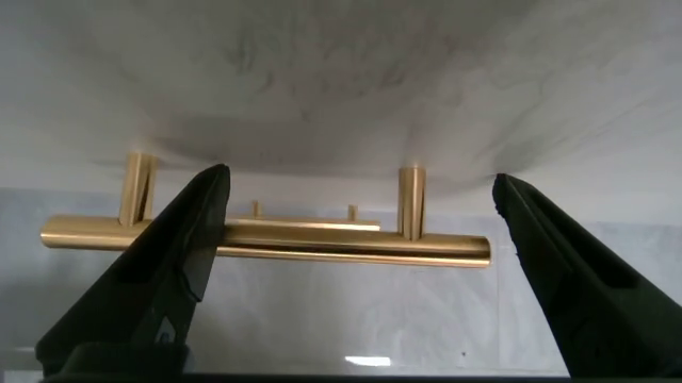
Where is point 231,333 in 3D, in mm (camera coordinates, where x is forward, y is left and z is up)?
(496, 156, -202)

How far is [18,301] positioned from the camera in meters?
0.491

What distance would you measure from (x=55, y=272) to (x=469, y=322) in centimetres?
61.3

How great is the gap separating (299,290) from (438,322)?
21.1 centimetres

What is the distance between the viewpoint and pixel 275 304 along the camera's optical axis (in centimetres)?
50.4

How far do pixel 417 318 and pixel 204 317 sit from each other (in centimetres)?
31.1

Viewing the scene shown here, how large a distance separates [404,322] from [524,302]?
0.623ft

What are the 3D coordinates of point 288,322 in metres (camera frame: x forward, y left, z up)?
(0.501, 0.075, -0.189)

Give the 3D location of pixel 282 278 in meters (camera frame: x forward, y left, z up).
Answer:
(0.509, 0.084, -0.125)

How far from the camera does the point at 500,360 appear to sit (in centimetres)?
51.3

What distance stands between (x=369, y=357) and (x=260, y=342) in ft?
0.521

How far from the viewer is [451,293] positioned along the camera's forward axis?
1.708 ft

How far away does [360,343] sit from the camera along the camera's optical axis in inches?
19.81

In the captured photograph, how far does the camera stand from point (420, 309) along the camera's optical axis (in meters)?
0.515

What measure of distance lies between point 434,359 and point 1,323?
2.030 ft

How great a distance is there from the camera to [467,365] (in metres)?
0.510

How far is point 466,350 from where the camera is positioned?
512 millimetres

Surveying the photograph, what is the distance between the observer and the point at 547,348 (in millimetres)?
521
